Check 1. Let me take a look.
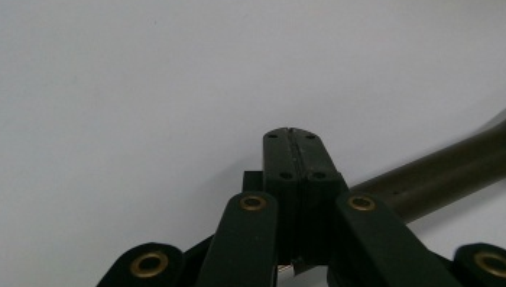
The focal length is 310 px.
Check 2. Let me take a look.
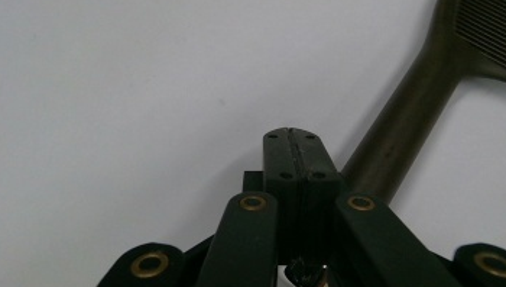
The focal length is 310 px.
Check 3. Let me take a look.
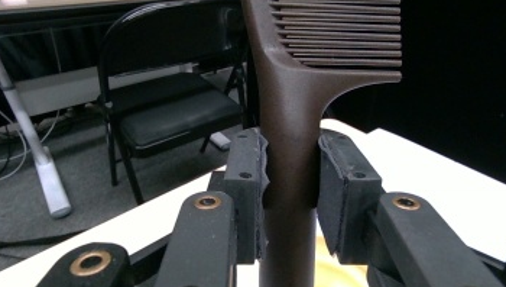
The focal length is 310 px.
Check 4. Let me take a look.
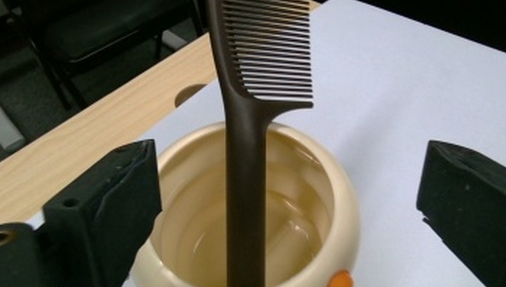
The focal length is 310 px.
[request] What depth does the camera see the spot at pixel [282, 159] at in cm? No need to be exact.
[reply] It's 17 centimeters away.
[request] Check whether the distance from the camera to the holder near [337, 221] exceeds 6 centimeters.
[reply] Yes.
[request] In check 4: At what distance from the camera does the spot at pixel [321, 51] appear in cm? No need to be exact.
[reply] It's about 35 centimeters away.
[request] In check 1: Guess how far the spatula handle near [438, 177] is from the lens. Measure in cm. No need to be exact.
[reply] 10 centimeters or so.
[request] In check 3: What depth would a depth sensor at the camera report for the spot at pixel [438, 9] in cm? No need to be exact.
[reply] Looks like 97 centimeters.
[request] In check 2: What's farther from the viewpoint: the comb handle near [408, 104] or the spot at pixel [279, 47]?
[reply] The spot at pixel [279, 47] is deeper.
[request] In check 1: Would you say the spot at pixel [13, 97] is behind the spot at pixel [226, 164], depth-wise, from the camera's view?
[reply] Yes.
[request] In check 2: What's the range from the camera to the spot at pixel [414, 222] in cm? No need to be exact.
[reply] I'd estimate 11 centimeters.
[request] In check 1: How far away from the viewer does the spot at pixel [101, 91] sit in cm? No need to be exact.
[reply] I'd say 15 centimeters.
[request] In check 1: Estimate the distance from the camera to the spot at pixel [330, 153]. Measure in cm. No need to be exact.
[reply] About 13 centimeters from the camera.
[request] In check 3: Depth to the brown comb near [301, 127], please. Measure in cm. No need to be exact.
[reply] It's 10 centimeters away.
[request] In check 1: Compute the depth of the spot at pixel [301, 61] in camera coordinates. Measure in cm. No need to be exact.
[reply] That's 15 centimeters.
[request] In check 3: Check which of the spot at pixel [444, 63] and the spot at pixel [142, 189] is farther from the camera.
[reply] Looks like the spot at pixel [142, 189].
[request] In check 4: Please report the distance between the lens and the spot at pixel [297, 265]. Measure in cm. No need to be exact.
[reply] Looks like 19 centimeters.
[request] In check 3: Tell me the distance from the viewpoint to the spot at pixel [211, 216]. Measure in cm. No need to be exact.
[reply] That's 7 centimeters.
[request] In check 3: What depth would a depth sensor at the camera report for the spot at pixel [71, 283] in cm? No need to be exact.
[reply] Maybe 5 centimeters.
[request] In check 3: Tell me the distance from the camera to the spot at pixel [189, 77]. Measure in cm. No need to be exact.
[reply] Close to 125 centimeters.
